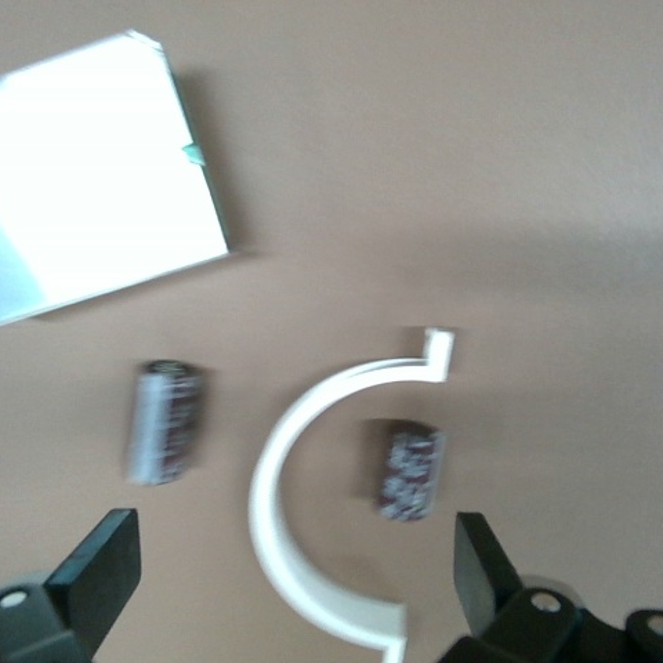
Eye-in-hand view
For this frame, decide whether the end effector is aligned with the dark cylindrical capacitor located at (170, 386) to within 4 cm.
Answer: nope
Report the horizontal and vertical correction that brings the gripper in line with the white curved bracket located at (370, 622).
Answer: 3.3 cm to the right; 11.4 cm down
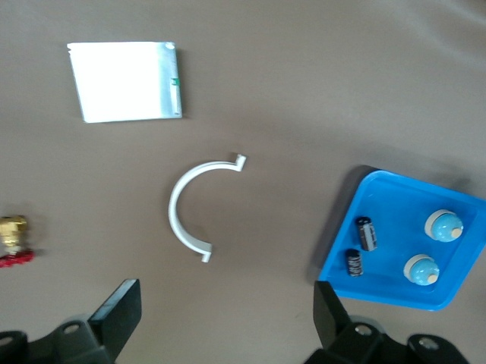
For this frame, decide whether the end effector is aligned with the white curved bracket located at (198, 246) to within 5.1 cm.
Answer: nope
